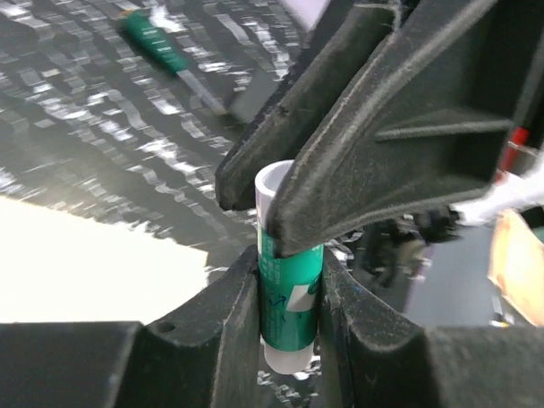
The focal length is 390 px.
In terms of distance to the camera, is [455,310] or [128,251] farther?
[455,310]

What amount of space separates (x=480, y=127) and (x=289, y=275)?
70 millimetres

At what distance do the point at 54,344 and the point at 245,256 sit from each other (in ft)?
0.305

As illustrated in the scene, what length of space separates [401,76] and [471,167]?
0.049m

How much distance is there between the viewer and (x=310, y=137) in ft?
0.337

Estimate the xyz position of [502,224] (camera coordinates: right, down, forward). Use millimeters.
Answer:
(560, 49, 901)

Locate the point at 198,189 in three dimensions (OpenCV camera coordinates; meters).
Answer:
(-0.087, -0.018, 0.469)

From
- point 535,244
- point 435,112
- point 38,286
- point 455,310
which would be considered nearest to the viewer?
point 435,112

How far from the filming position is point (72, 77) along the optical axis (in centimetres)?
42.3

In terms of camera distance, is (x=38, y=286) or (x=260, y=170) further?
(x=38, y=286)

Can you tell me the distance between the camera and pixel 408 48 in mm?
90

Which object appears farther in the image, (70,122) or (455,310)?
(455,310)

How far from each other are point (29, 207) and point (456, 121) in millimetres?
373

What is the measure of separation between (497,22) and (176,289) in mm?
379

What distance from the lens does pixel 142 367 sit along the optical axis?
42 mm

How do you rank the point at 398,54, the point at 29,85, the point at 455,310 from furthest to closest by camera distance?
the point at 455,310 > the point at 29,85 > the point at 398,54

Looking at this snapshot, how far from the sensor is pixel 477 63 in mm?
109

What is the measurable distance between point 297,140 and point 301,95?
0.012 m

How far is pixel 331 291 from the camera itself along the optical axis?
9.7 centimetres

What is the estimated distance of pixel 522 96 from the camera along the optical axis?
4.08 inches

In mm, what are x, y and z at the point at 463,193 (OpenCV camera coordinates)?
(61, -3, 119)

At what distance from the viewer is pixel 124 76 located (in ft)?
1.505

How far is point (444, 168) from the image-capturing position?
123 mm
